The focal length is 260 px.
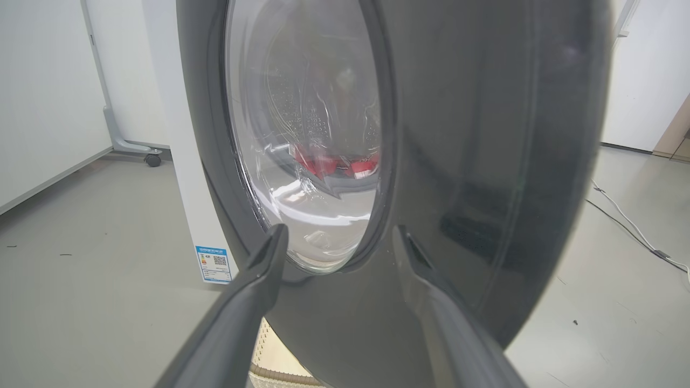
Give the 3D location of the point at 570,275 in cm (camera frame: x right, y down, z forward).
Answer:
(76.7, 23.5, 87.6)

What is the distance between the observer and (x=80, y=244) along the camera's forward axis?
0.592 m

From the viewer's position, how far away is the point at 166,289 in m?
0.555

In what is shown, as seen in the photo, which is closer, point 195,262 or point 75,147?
point 195,262

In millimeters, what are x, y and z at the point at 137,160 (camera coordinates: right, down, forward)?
(-828, -182, 1025)

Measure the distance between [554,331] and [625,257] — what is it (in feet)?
2.285

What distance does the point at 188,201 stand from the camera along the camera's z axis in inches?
21.39

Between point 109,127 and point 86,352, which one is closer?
point 86,352

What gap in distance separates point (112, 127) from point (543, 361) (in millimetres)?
1640

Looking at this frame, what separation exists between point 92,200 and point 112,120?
1.718ft

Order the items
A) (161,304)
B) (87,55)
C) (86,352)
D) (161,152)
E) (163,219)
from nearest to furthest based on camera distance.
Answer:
1. (86,352)
2. (161,304)
3. (163,219)
4. (87,55)
5. (161,152)

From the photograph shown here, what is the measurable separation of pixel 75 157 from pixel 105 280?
0.688m

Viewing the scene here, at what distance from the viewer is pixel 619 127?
2457 millimetres

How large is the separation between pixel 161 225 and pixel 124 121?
67.9 centimetres

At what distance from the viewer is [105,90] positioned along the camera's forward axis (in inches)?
38.34

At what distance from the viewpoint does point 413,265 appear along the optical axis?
0.091 meters

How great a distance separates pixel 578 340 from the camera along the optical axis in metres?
0.658

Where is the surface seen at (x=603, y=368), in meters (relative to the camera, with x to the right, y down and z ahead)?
(0.629, 0.396, 0.604)

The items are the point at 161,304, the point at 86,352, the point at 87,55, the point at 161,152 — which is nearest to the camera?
the point at 86,352

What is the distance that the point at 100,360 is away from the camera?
0.423 meters

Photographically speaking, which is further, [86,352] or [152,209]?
[152,209]

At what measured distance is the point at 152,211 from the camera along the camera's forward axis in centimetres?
73.0

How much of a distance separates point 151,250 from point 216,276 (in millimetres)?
179
